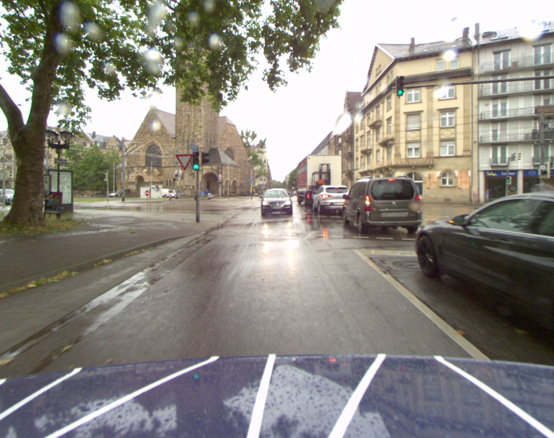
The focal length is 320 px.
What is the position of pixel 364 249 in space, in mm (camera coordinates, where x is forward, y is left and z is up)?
(8466, -2253, -766)

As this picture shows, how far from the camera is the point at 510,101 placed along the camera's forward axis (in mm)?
36729

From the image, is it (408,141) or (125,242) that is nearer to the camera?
(125,242)

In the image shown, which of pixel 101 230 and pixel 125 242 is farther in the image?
pixel 101 230

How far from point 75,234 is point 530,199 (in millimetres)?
53119

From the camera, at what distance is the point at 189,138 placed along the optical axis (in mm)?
69122

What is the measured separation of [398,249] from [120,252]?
701 cm

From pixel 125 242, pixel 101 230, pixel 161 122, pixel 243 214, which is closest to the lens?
pixel 125 242

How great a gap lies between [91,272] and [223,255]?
2.87 m

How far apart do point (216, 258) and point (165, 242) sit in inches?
89.5

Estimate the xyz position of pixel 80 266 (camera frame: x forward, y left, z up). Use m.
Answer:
(6.55, 3.95, -0.94)

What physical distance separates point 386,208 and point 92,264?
25.2 ft

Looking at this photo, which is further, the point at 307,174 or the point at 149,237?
the point at 307,174

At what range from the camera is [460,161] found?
39.2 metres

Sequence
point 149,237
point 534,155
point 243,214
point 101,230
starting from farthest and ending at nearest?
point 534,155
point 243,214
point 101,230
point 149,237

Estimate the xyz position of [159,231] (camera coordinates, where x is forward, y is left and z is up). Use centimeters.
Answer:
(1237, 448, -42)

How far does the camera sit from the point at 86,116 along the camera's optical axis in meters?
19.1

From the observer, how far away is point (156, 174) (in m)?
69.9

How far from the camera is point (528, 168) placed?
121 ft

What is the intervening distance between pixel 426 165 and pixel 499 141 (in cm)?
816

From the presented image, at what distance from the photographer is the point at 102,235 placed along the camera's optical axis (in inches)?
436

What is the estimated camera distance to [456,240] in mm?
4078

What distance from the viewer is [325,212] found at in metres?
17.4
